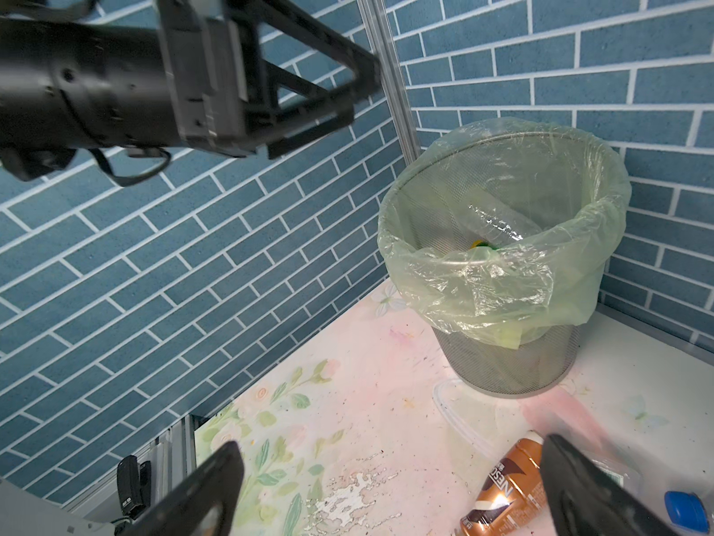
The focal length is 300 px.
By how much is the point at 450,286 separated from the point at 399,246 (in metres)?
0.073

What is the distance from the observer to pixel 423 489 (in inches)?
15.77

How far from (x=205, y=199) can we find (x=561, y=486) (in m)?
0.622

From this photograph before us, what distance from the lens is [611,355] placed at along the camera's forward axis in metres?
0.413

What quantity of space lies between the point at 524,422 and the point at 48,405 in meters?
0.797

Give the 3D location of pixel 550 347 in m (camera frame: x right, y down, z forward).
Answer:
(0.245, 0.094, 0.354)

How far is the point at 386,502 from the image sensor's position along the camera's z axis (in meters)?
0.409

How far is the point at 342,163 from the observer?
2.212 feet

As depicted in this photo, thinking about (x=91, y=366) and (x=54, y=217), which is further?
(x=91, y=366)

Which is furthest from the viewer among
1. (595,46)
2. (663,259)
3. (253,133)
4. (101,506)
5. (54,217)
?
(101,506)

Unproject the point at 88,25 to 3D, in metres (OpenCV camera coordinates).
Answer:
(-0.134, -0.114, 0.173)

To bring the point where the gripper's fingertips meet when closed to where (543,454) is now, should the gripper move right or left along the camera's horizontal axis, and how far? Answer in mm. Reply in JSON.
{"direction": "right", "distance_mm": 50}

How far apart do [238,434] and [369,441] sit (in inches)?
11.16

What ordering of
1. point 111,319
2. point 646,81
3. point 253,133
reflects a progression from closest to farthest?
point 253,133, point 646,81, point 111,319

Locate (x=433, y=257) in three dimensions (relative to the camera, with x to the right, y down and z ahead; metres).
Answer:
(0.072, -0.009, 0.275)

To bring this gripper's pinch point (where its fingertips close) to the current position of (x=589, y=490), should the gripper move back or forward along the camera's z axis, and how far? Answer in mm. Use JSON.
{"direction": "back", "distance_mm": 28}

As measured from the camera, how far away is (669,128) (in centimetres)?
30.0

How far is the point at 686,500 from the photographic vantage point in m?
0.254

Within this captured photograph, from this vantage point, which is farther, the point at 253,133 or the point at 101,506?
the point at 101,506

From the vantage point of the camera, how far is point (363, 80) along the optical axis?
0.162m

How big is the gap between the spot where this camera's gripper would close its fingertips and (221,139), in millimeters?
144

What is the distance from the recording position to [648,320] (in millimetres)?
436

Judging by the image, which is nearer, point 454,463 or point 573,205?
point 573,205

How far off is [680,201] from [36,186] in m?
0.847

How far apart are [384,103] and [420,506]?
698 millimetres

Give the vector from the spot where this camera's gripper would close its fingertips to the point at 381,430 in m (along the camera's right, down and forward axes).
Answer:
(0.034, 0.197, 0.396)

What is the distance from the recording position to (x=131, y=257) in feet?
1.833
